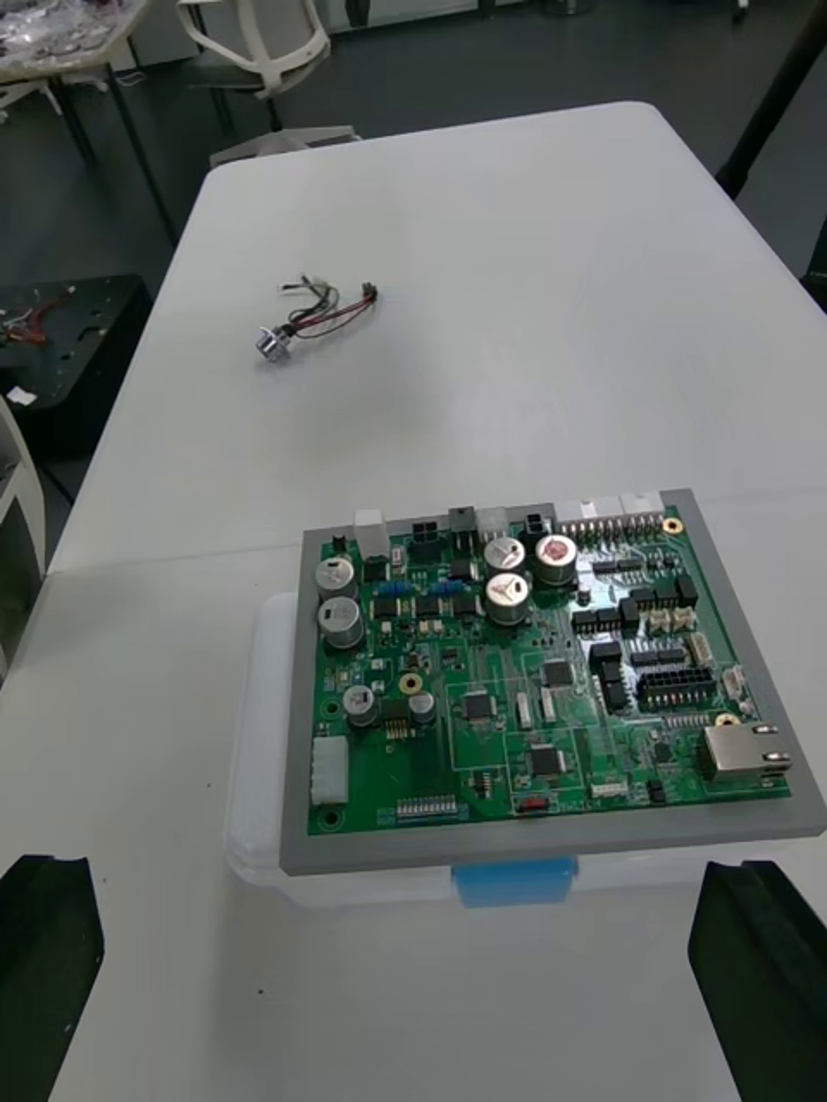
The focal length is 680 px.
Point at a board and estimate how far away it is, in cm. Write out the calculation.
Location: (624, 679)
Edge pixels: (313, 680), (731, 645)
Apparent size = √((731 - 313)² + (680 - 645)²) = 419 px
Actual size ≈ 17.3 cm
Depth = focal length × actual size / apparent size = 680 × 17.3 / 419 = 28.1 cm
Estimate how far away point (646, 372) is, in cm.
61.6
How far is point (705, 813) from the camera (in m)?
0.236
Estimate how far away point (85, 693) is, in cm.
46.9
